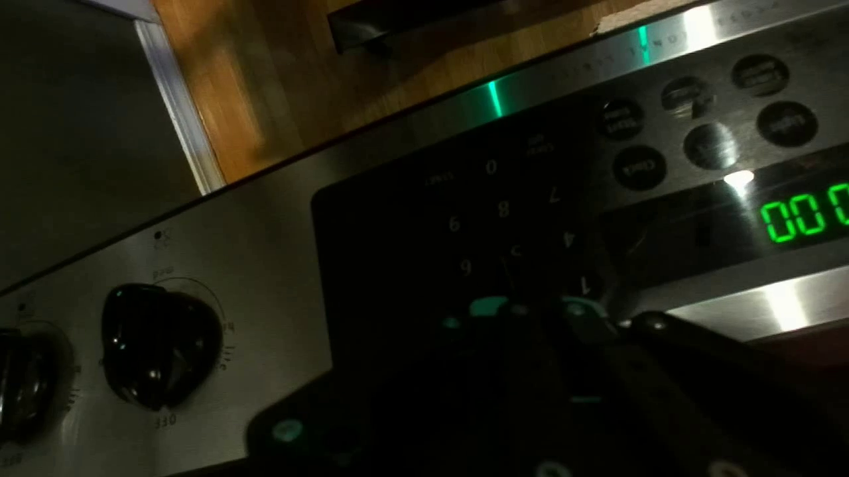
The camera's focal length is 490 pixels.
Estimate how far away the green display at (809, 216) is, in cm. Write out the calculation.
Actual span ~ 1.4 cm
Endpoints: (803, 194), (814, 235)
Span in pixels = sqrt((814 - 803)**2 + (235 - 194)**2) = 42 px
Depth = focal length * actual span / span in pixels = 490 * 1.4 / 42 = 16.3 cm
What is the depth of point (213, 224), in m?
0.22
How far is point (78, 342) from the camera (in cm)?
21.9
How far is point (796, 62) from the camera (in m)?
0.18
